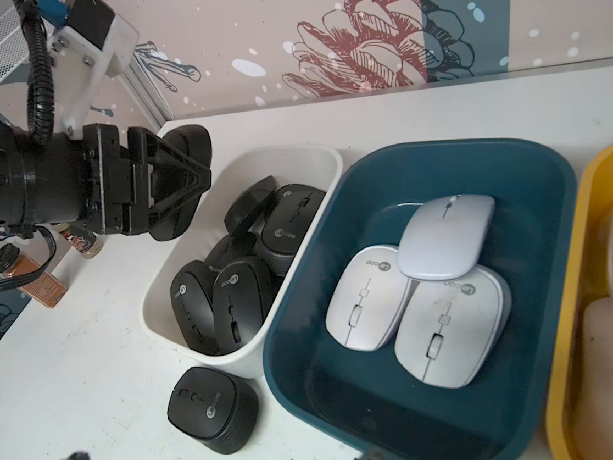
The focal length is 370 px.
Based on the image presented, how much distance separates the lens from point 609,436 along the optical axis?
227 mm

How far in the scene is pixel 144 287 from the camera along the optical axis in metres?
0.472

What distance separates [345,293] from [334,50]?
1.268 ft

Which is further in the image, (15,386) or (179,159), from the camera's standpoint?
(15,386)

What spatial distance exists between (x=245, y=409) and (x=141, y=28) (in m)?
0.677

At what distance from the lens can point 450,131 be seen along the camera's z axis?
460 mm

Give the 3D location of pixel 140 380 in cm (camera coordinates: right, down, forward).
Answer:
(-18.6, 15.8, 37.7)

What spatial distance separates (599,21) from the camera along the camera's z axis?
46.3 cm

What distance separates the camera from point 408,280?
323 mm

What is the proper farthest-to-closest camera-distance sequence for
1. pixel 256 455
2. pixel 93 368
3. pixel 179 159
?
pixel 93 368
pixel 256 455
pixel 179 159

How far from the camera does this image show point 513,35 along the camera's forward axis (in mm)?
497

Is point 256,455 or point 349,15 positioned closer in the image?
point 256,455

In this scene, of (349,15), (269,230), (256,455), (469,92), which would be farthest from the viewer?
(349,15)

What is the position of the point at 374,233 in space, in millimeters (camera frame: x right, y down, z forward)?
(64, 5, 397)

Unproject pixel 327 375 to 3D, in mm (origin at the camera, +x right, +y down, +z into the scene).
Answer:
(15, 116, 318)

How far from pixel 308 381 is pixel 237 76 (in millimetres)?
540

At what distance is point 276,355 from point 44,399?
0.353 m

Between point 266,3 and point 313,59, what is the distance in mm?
103

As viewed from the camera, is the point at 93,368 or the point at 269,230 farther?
the point at 93,368

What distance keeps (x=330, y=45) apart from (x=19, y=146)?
481mm

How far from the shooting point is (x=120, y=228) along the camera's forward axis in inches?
9.06

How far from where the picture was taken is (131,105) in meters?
0.765

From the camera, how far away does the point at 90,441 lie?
0.347 meters
